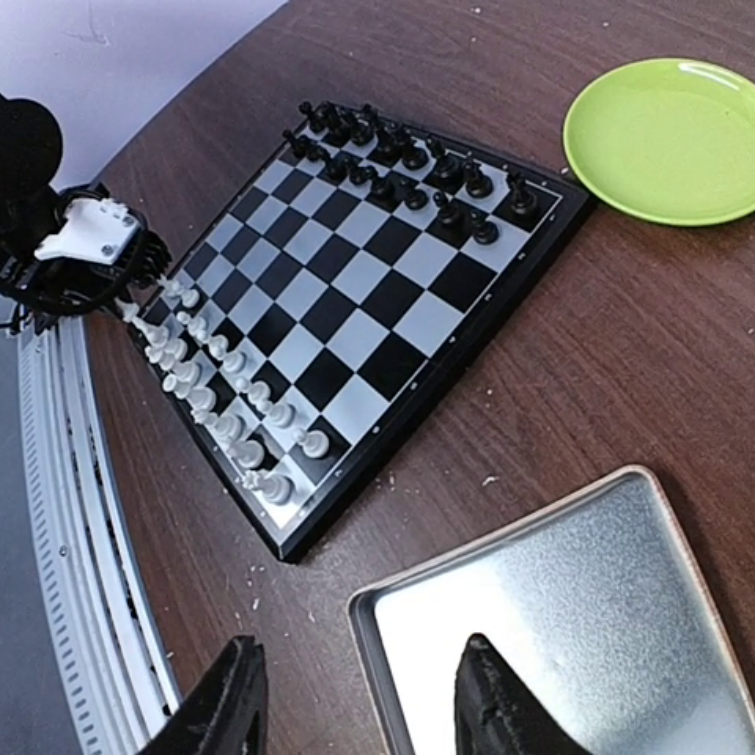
<question>How should I move — left/right, up/down — so the gripper aims at the green plate located at column 675, row 140 (cm)?</question>
<answer>right 20.5 cm, then up 11.3 cm</answer>
<question>So how far away from us is the tray located at column 587, row 593 in this picture (cm)?</question>
<answer>21.8 cm</answer>
<question>Is the small white plastic chessman located at column 272, row 486 within a radius of 30 cm around the gripper fingertips? (Y/N)</question>
<answer>Y</answer>
<question>Would lining up on the tray located at column 587, row 593 mean heading right? (Y/N)</question>
<answer>Y</answer>
<question>Compute the distance along the gripper's forward axis from the finger tips to the board located at column 360, row 302. Answer in cm.</question>
<answer>25.9 cm</answer>
